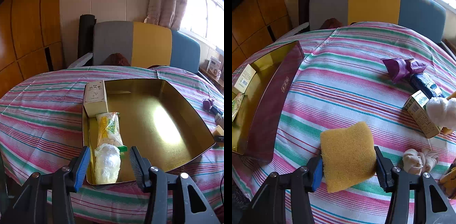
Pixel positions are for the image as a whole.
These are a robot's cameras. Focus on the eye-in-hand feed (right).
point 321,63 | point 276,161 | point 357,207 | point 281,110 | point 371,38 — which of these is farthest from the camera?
point 371,38

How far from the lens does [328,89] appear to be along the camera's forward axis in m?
0.179

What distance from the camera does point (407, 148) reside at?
4.82 inches

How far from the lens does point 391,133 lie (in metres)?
0.136

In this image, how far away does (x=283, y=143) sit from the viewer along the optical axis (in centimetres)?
13.5

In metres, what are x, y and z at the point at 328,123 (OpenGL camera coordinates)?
(-0.021, -0.016, -0.149)

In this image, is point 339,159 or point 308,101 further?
point 308,101

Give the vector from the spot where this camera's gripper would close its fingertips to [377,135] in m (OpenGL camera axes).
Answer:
(0.038, 0.016, -0.011)

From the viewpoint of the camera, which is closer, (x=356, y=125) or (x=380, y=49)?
(x=356, y=125)

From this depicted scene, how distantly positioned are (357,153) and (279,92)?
0.156m

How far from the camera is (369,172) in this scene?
0.086 meters

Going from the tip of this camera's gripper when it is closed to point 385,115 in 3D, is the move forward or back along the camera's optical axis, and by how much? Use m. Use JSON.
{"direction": "forward", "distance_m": 0.025}

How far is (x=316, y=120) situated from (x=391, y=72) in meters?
0.161

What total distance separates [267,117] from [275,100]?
0.106ft

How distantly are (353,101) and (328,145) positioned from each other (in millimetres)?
87

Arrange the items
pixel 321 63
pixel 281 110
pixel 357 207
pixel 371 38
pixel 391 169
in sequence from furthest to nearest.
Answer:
pixel 371 38 → pixel 321 63 → pixel 281 110 → pixel 357 207 → pixel 391 169

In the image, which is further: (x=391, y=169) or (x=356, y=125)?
(x=356, y=125)

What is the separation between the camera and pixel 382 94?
0.558 feet

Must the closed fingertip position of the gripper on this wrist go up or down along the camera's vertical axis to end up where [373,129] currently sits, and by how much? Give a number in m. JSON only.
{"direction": "up", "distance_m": 0.022}

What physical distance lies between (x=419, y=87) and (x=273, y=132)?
0.262 m

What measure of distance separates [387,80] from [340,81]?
89 mm

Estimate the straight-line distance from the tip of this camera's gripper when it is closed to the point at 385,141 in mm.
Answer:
48

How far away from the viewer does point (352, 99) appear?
0.547 ft

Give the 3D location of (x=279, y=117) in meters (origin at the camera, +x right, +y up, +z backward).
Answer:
(-0.109, -0.006, -0.154)

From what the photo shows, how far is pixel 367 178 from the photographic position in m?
0.086

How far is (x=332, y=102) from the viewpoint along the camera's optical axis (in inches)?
6.55

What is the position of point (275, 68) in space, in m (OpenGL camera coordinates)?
(-0.203, 0.134, -0.251)
